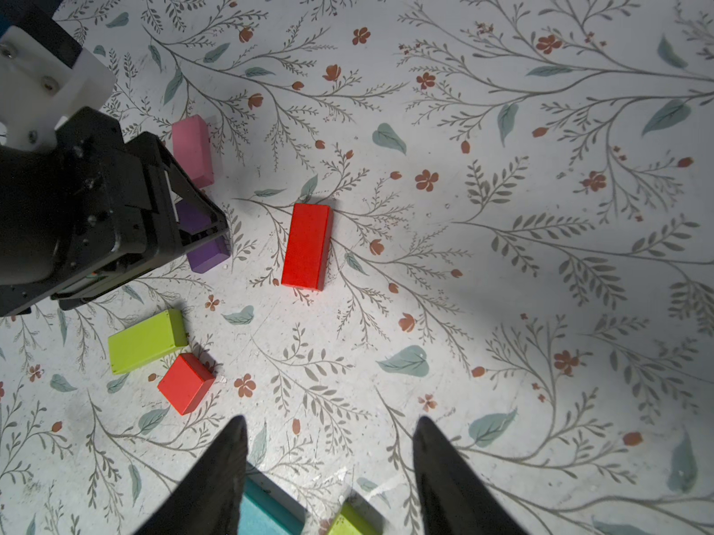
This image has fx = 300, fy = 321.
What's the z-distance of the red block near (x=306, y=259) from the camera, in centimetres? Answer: About 22.2 cm
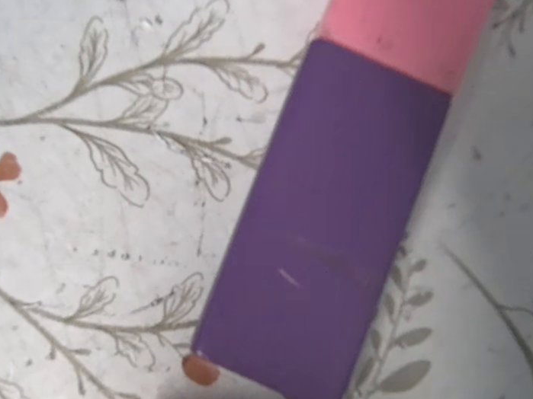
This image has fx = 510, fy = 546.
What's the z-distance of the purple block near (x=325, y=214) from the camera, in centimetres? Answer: About 9.3 cm
